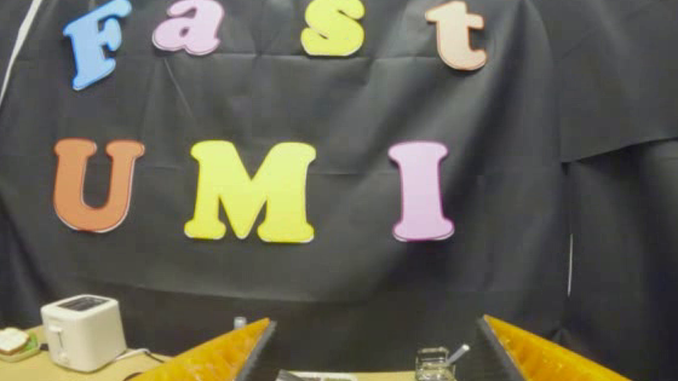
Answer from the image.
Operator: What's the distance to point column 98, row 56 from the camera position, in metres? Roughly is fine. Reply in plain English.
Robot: The z-distance from the camera to point column 98, row 56 is 1.09 meters.
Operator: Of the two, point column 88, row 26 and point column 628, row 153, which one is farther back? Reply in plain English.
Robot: Depth comparison of point column 88, row 26 and point column 628, row 153: the farther is point column 88, row 26.
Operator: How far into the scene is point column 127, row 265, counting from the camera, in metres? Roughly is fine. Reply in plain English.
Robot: The range from the camera to point column 127, row 265 is 1.00 meters.
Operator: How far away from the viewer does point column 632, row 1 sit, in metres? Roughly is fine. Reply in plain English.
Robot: Measured from the camera, point column 632, row 1 is 0.66 meters away.
